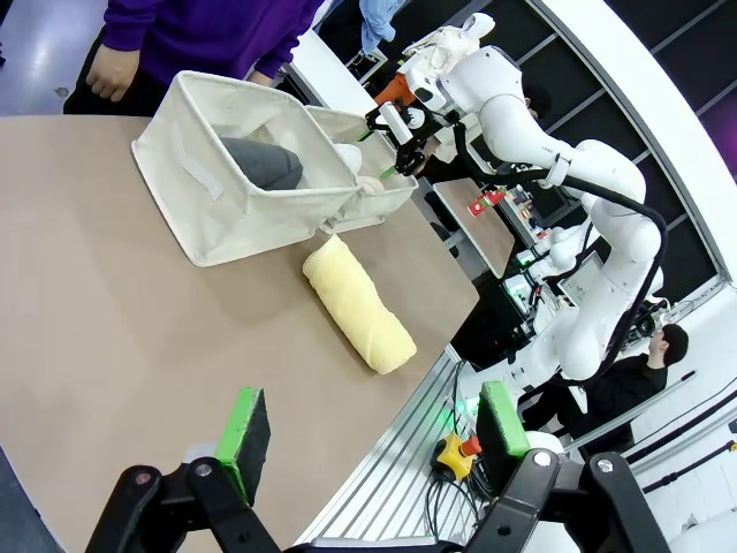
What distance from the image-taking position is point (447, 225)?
2589 millimetres

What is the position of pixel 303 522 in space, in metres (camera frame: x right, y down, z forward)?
(-0.068, 0.254, 0.390)

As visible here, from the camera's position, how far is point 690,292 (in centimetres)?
346.1

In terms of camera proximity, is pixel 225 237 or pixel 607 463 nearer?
pixel 607 463

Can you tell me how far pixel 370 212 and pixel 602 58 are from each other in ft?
12.644

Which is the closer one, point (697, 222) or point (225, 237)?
point (225, 237)

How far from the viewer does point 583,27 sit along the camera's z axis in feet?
10.411

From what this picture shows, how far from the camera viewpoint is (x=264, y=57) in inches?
33.81

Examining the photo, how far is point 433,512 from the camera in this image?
2.481 ft

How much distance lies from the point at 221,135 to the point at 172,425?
45.6 cm

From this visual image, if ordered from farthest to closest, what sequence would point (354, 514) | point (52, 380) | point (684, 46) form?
point (684, 46) → point (354, 514) → point (52, 380)

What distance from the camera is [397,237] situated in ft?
3.298

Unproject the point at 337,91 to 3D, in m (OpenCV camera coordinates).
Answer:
(-0.114, -0.740, 1.498)

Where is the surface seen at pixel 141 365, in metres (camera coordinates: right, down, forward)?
(-0.219, 0.080, 0.358)

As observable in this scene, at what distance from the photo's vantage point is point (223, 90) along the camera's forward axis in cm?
53.5

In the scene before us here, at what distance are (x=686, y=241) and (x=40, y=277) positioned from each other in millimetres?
4722

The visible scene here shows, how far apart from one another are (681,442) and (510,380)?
2.141 m

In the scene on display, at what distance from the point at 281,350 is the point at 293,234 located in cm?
20.3

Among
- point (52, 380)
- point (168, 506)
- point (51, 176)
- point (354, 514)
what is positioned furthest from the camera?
point (354, 514)

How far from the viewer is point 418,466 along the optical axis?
0.810 metres

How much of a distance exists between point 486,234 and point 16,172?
2457 mm

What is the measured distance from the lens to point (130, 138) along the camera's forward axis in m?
0.503
